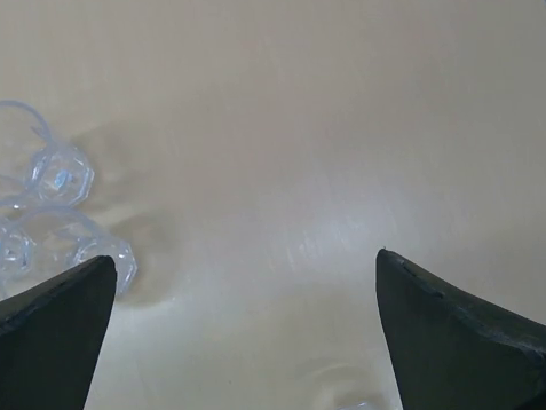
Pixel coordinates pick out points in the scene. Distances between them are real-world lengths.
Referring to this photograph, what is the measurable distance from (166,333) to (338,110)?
194mm

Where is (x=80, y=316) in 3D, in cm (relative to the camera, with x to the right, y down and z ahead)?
(-5.1, 3.0, 11.9)

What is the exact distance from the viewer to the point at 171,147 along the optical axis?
0.33m

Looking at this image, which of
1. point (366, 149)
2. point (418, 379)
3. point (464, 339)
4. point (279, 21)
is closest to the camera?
point (464, 339)

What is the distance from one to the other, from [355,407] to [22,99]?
1.068 feet

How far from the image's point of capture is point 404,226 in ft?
1.00

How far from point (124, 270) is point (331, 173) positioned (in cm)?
15.8

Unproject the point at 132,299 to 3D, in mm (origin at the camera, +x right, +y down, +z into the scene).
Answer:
(-96, 65, 306)

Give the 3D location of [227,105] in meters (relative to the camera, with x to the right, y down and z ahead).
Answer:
(-0.033, -0.072, 0.328)

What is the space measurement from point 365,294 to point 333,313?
2.4cm

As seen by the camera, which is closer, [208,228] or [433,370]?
[433,370]

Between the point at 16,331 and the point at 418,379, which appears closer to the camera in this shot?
the point at 16,331

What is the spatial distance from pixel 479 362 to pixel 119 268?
271 mm

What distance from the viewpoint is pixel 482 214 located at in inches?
11.91

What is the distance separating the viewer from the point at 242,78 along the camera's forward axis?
331mm

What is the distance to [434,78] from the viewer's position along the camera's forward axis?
323 millimetres

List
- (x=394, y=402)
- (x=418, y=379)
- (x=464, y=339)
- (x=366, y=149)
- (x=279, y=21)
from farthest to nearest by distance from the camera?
1. (x=279, y=21)
2. (x=366, y=149)
3. (x=394, y=402)
4. (x=418, y=379)
5. (x=464, y=339)

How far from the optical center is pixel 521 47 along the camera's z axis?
1.060 ft

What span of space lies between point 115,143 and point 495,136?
0.879ft

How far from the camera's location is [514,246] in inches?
11.71

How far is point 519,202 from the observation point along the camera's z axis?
303 millimetres

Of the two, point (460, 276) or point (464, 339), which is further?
point (460, 276)

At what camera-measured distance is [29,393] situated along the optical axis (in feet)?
0.30
